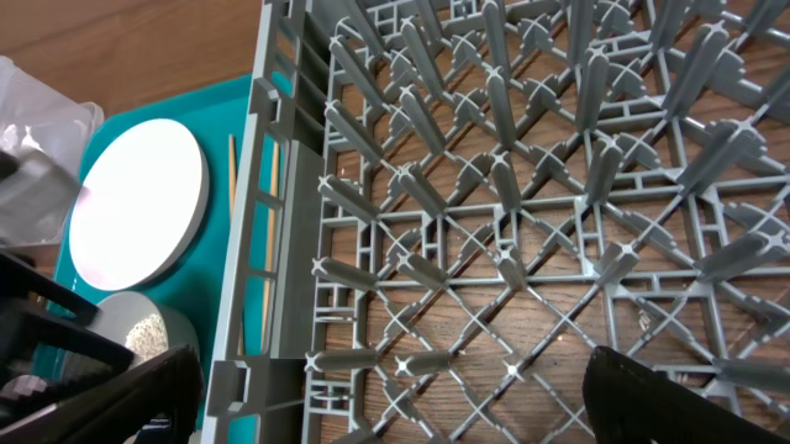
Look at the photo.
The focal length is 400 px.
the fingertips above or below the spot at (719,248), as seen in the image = below
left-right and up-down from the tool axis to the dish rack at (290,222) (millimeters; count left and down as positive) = 74, 50
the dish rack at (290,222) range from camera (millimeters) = 289
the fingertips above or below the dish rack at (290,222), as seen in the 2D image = below
